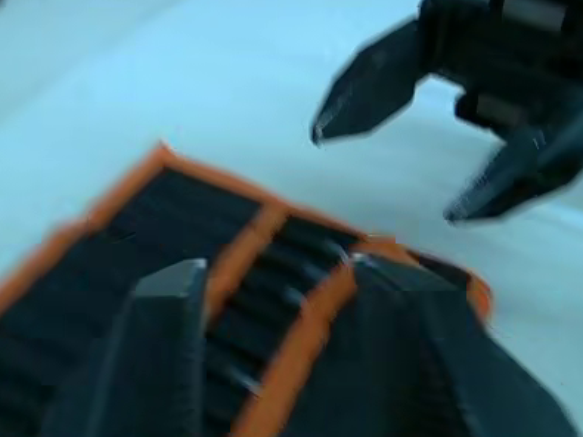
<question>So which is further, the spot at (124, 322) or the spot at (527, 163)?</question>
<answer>The spot at (527, 163).</answer>
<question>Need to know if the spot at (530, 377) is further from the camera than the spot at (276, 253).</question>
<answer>No.</answer>
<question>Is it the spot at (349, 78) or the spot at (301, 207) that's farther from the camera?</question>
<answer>The spot at (301, 207).</answer>
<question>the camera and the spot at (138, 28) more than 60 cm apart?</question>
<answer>No.</answer>
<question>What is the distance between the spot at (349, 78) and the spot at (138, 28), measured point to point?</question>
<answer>28.7 cm.</answer>
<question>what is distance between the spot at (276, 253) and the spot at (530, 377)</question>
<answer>18.3 cm.</answer>
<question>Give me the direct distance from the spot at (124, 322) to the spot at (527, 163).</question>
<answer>12.4 cm.</answer>
